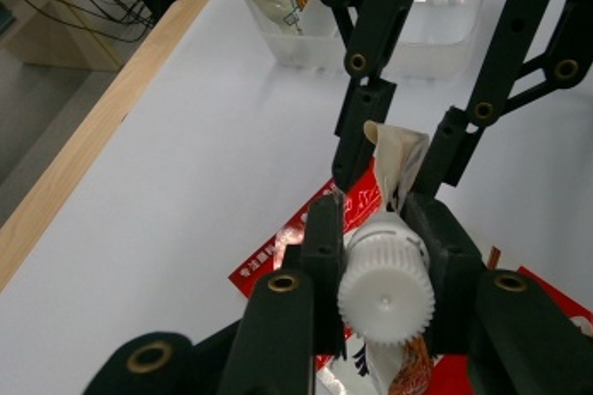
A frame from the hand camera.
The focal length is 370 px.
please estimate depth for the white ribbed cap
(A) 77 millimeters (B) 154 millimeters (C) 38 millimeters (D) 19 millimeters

(A)

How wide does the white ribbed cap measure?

17 millimeters.

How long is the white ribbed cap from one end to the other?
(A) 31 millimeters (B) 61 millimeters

(A)

